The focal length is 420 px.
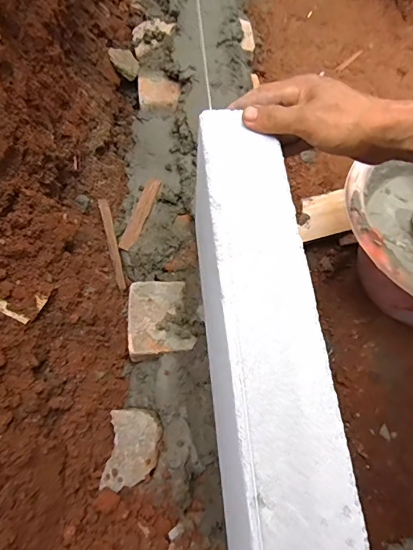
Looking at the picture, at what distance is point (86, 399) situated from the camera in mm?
514

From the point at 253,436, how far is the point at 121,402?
30.6cm

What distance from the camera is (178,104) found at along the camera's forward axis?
0.726m

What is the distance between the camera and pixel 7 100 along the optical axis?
459mm

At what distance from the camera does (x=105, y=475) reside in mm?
491

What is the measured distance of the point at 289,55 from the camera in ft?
2.975

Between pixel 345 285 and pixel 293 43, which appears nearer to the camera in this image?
pixel 345 285

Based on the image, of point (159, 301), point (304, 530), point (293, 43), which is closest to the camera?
point (304, 530)

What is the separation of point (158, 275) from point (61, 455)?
259mm

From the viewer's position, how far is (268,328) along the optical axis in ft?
1.031

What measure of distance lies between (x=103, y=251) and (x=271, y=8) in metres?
0.716

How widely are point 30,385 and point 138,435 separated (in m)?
0.138

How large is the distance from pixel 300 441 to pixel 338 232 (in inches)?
18.38

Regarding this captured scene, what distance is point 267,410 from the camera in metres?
0.287

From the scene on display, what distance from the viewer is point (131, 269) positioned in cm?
60.3

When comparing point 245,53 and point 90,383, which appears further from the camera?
point 245,53

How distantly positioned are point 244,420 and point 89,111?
53.2 cm

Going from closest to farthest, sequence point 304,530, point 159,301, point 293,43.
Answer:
1. point 304,530
2. point 159,301
3. point 293,43

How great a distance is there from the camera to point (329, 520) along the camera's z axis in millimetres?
259

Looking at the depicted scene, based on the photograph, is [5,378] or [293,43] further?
[293,43]

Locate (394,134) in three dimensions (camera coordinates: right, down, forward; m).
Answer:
(0.157, -0.117, 0.342)

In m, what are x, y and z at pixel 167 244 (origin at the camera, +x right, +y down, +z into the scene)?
(-0.055, -0.044, 0.610)

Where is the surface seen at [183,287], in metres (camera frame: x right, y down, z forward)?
(-0.031, 0.018, 0.582)
